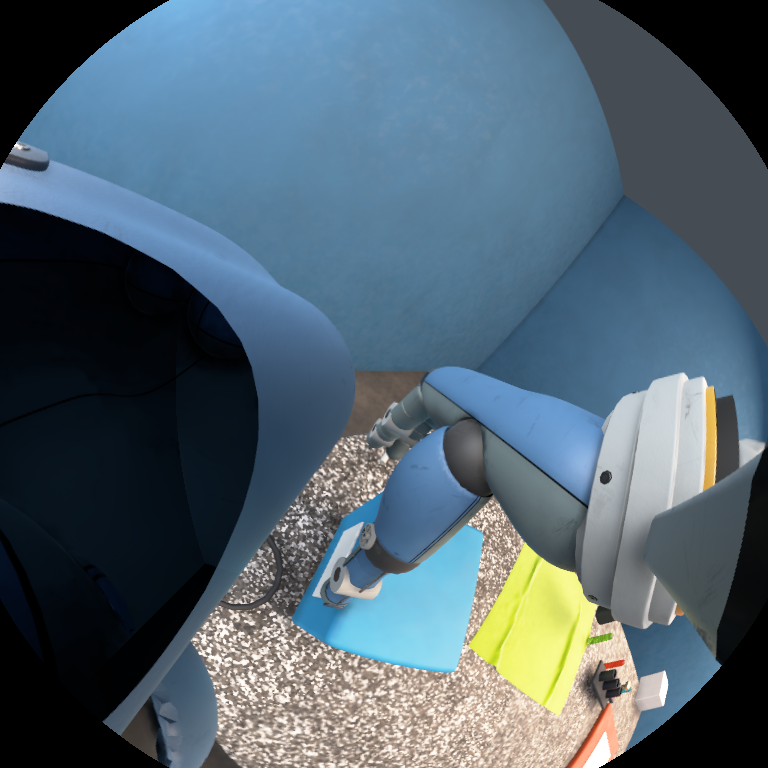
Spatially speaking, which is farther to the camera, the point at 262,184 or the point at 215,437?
the point at 262,184

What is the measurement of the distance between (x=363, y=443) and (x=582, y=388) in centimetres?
231.9

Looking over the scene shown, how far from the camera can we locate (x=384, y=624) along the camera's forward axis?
6.58 inches

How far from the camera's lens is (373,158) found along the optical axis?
2.474 ft

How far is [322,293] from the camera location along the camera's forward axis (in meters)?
1.212

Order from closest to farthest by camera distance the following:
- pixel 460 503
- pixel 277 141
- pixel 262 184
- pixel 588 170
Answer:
pixel 460 503 < pixel 277 141 < pixel 262 184 < pixel 588 170

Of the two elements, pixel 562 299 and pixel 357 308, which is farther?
pixel 562 299

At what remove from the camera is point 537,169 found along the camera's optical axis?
3.193ft

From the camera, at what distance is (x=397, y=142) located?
2.365 feet

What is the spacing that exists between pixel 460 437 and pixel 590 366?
2.516 metres

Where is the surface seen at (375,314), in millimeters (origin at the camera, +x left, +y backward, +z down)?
(49, -1494, -401)

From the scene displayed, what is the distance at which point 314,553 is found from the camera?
31.9 centimetres

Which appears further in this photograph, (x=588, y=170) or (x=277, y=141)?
(x=588, y=170)

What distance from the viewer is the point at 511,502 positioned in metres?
0.079

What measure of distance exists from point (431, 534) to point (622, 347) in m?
2.538

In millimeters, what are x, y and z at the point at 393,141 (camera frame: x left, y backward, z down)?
(-36, -713, -925)

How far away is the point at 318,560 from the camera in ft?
1.031

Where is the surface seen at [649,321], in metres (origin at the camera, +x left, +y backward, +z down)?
(-2.220, -1.376, -0.523)

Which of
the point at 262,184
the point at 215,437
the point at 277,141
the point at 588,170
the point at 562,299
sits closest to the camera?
the point at 215,437

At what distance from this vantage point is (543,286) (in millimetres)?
2022

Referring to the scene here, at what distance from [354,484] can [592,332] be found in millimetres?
2442

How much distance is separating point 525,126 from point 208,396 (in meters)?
1.625

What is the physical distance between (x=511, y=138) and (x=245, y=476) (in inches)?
61.61
